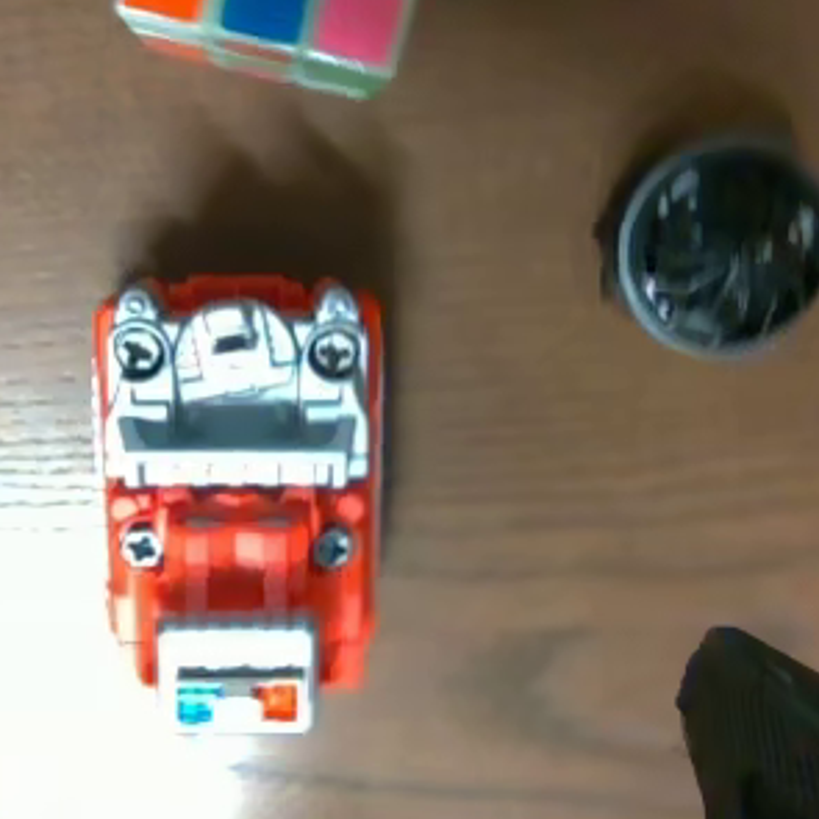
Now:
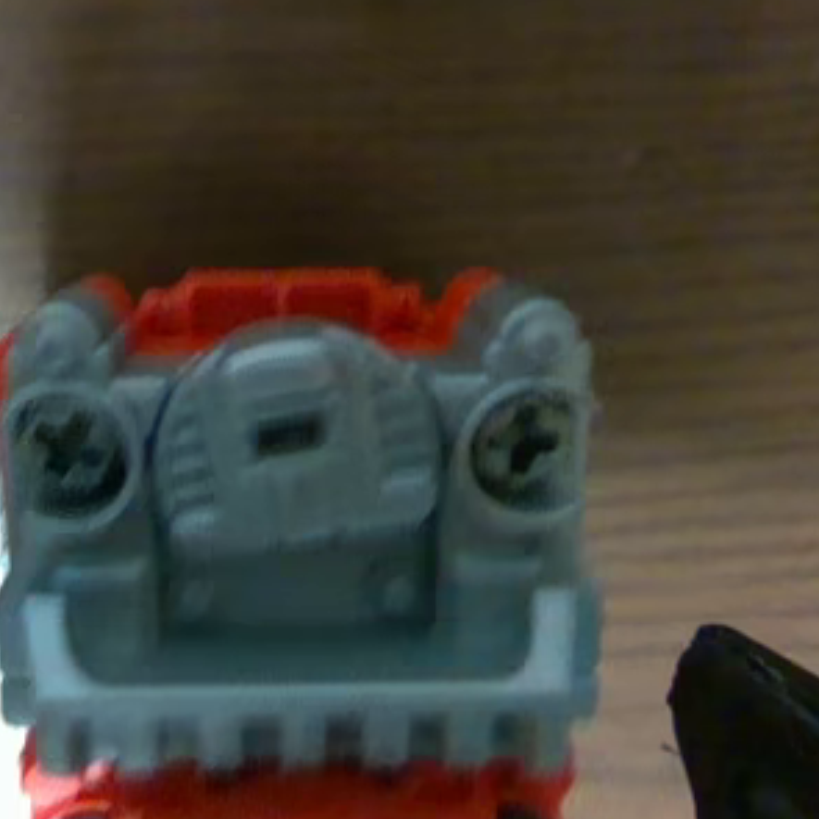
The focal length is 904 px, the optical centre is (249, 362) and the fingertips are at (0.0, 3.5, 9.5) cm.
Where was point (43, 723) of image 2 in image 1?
[124, 467]
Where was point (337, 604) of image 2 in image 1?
[253, 421]
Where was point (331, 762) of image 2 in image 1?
[248, 486]
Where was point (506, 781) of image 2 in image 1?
[327, 502]
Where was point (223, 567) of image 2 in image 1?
[203, 404]
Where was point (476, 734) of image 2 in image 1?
[307, 472]
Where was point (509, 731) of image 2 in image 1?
[321, 471]
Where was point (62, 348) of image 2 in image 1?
[136, 308]
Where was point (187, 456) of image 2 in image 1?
[188, 354]
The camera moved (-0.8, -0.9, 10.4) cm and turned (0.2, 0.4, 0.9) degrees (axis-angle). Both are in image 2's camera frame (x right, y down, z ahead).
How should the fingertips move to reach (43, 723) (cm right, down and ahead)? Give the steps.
In image 1: (124, 467)
Lens distortion: small
Without the rotation = (124, 467) rotated by (-0.2, -0.4, -0.9) degrees = (119, 472)
Disparity in y = 472 - 723 = -251 px
Pixels from centre = 472 - 362 = 110 px
Depth = (focal length * move down - pixels from centre * move ahead) / disparity = (904 * (-0.9) - 110 * 10.4) / (-251) = (-813.6 - 1144) / (-251) = -1957.6 / (-251) = 7.8 cm
Right of the camera = (x - centre x) * depth / focal length = (43 - 249) * 7.8 / 904 = -1.8 cm
Down from the camera = (y - centre y) * depth / focal length = (723 - 362) * 7.8 / 904 = 3.1 cm
From the fingertips = (right, down, depth) - fingertips = (-1.8, 3.1, 7.8) - (0.0, 3.5, 9.5) = (-1.8, -0.4, -1.7) cm
Between the fingers? maybe
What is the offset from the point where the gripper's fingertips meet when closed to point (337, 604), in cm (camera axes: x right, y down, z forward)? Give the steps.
In image 1: (253, 421)
Lens distortion: small
Without the rotation = (253, 421) rotated by (-0.2, -0.4, -0.9) degrees = (248, 424)
Disparity in y = 424 - 604 = -180 px
Pixels from centre = 424 - 362 = 62 px
Depth = (focal length * move down - pixels from centre * move ahead) / disparity = (904 * (-0.9) - 62 * 10.4) / (-180) = (-813.6 - 644.8) / (-180) = -1458.4 / (-180) = 8.1 cm
Right of the camera = (x - centre x) * depth / focal length = (337 - 249) * 8.1 / 904 = 0.8 cm
Down from the camera = (y - centre y) * depth / focal length = (604 - 362) * 8.1 / 904 = 2.2 cm
From the fingertips = (right, down, depth) - fingertips = (0.8, 2.2, 8.1) - (0.0, 3.5, 9.5) = (0.8, -1.3, -1.4) cm
Between the fingers? maybe
